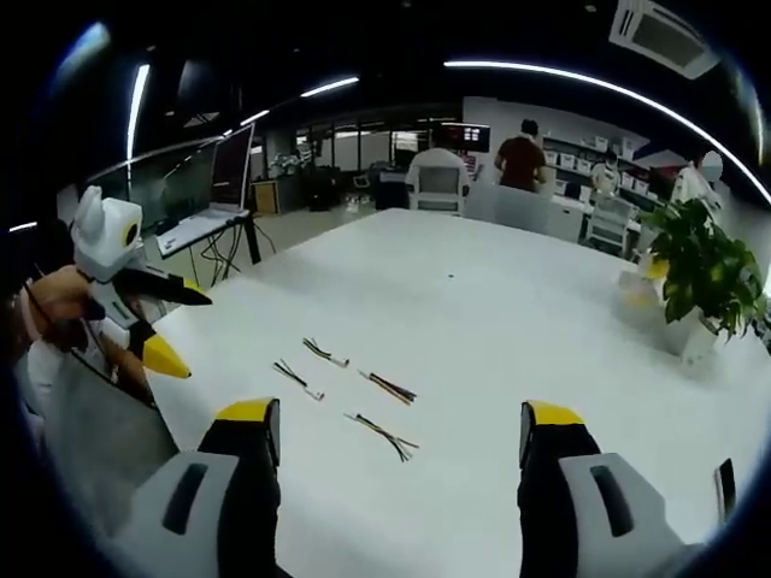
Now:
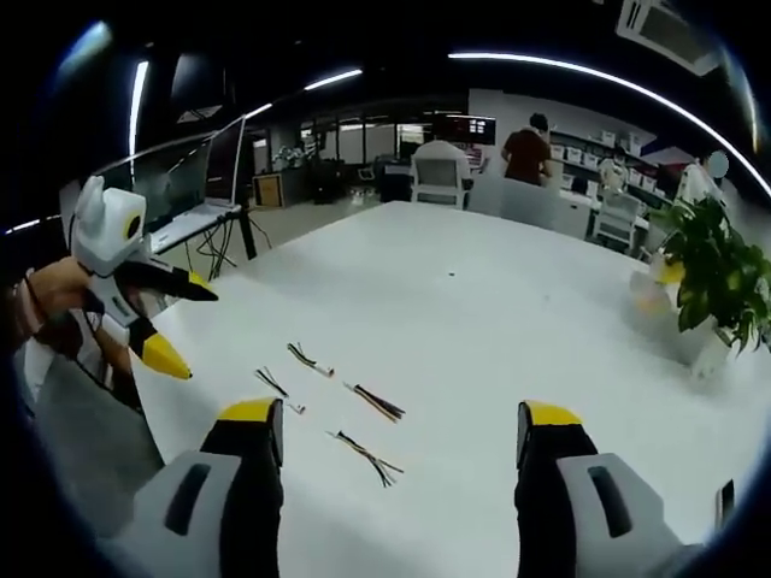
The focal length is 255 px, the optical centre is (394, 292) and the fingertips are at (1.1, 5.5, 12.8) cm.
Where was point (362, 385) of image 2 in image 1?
[376, 373]
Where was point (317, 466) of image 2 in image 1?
[338, 446]
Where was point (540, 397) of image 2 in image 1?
[542, 397]
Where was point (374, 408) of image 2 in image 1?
[388, 393]
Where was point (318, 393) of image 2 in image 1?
[335, 381]
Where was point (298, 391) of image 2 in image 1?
[316, 381]
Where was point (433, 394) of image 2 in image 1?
[441, 380]
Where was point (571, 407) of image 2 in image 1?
[573, 406]
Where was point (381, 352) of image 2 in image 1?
[391, 344]
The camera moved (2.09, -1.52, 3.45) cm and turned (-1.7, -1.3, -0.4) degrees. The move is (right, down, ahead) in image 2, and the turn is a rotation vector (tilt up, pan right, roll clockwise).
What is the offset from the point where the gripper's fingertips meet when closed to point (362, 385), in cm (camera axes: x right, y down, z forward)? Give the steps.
In image 1: (376, 373)
Lens distortion: too large to triangulate
Depth by eye ≈ 29.5 cm
Right of the camera ≈ -3.9 cm
Down from the camera ≈ 11.4 cm
From the fingertips = (right, down, depth) - fingertips = (-3.9, 11.4, 29.5) - (1.1, 5.5, 12.8) = (-5.0, 5.9, 16.7) cm
Would closing now pinch that exact spot? no
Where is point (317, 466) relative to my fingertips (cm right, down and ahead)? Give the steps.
In image 1: (338, 446)
Lens distortion: too large to triangulate
Depth by eye ≈ 20.2 cm
Right of the camera ≈ -7.7 cm
Down from the camera ≈ 17.4 cm
From the fingertips = (right, down, depth) - fingertips = (-7.7, 17.4, 20.2) - (1.1, 5.5, 12.8) = (-8.8, 11.9, 7.4) cm
Would closing now pinch that exact spot? no
